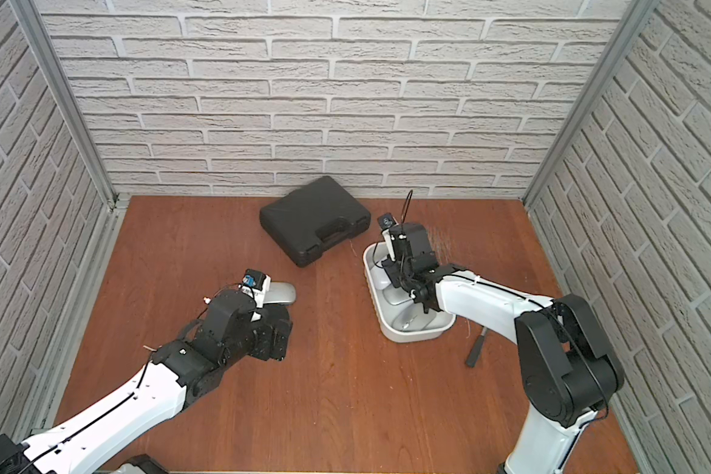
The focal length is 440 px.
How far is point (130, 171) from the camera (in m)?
1.21
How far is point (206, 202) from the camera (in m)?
1.23
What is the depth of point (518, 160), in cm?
116.9
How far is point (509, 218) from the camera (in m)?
1.20
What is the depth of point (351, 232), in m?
1.11
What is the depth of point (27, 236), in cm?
88.8
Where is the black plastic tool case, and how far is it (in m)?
(306, 222), 1.112 m
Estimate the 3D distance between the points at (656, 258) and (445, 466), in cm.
55.3
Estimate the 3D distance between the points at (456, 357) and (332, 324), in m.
0.27
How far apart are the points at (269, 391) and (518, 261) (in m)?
0.69
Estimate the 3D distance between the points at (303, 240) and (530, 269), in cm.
56.8
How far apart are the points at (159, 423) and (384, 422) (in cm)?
47.7
